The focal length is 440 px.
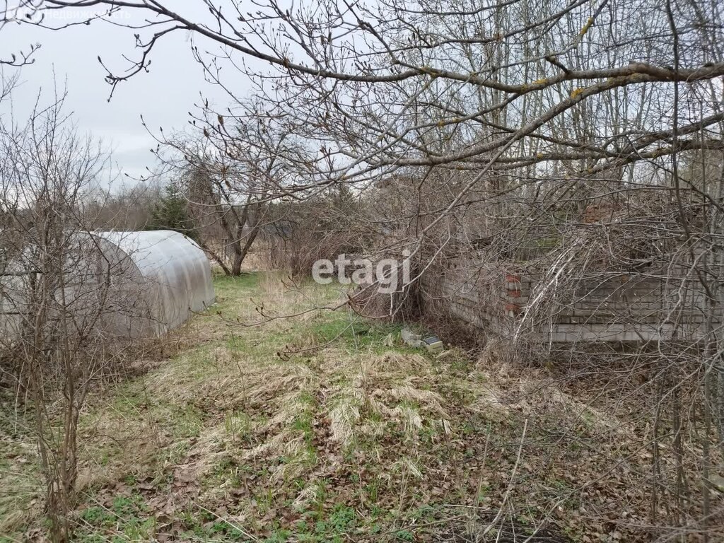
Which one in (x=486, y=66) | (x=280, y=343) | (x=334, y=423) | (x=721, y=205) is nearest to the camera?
(x=721, y=205)

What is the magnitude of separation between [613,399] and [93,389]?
18.6 ft

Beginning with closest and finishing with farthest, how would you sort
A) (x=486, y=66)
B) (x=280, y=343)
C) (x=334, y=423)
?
1. (x=486, y=66)
2. (x=334, y=423)
3. (x=280, y=343)

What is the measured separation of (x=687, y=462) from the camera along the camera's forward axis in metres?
2.81

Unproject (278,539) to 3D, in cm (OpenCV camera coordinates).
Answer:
(-56, 182, 301)

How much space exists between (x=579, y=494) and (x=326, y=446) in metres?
2.17

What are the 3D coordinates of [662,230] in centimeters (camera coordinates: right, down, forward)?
(185, -25, 272)

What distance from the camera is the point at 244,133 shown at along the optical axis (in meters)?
2.75

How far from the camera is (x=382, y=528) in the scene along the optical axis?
314 cm

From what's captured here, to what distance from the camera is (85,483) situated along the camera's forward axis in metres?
3.53

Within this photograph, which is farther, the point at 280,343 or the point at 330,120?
the point at 280,343

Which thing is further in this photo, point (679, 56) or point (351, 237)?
point (351, 237)

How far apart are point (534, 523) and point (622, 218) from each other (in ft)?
7.39

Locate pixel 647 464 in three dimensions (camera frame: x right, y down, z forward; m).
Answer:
(2.48, 1.68, 3.85)

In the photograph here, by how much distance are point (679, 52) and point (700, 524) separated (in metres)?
2.53

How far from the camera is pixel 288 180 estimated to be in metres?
2.80

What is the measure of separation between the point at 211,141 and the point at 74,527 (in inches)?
113

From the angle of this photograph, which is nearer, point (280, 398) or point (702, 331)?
point (702, 331)

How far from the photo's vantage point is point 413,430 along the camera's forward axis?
14.4 ft

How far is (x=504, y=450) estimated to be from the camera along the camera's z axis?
4230 mm

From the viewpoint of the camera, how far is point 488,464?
4016 millimetres

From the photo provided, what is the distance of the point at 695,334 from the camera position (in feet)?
9.78

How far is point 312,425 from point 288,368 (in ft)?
5.28
